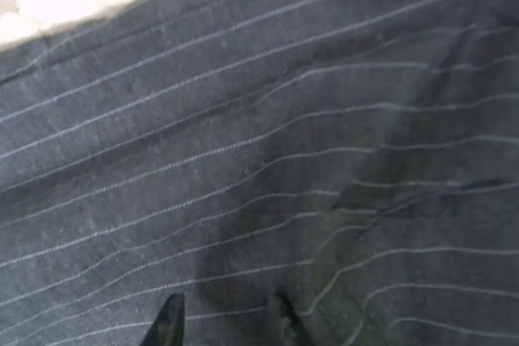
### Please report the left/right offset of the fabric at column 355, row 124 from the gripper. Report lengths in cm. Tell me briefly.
Something like 4.2 cm right.

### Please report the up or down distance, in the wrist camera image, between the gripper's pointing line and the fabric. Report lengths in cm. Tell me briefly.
Approximately 5.2 cm up.

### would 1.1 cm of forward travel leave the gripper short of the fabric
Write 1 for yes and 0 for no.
1

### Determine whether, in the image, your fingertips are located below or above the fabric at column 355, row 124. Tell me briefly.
In the image, the fingertips are below the fabric at column 355, row 124.

